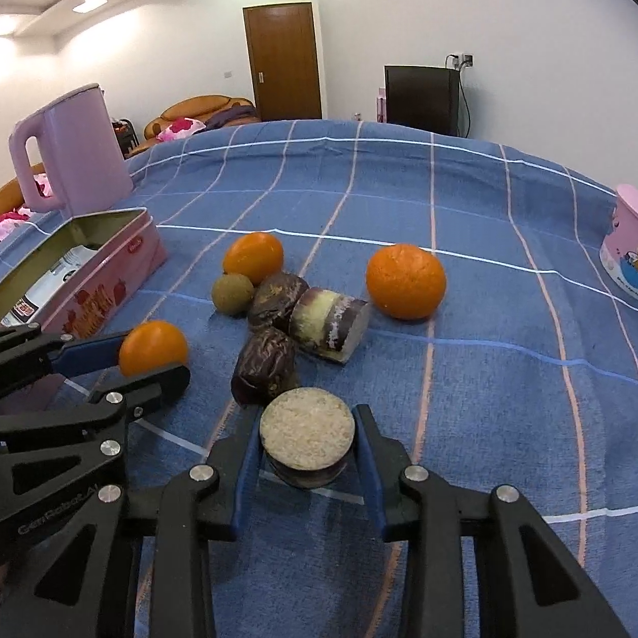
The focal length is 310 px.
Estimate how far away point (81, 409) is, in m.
0.091
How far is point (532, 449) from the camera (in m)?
0.108
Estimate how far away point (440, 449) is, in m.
0.119
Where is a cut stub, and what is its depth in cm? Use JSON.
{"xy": [307, 440], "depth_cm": 10.1}
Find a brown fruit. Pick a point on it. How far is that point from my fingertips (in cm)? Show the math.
Where the fingertips would meet: at (307, 418), depth ≈ 12.9 cm
Brown fruit: at (232, 294), depth ≈ 17.9 cm
Forward = object depth - fingertip depth = 17.9 - 12.9 = 5.0 cm
Right of the fingertips ≈ -4.4 cm
Down from the fingertips ≈ -5.9 cm
Distance = sqrt(forward^2 + right^2 + down^2) = sqrt(5.0^2 + (-4.4)^2 + (-5.9)^2) = 8.9 cm
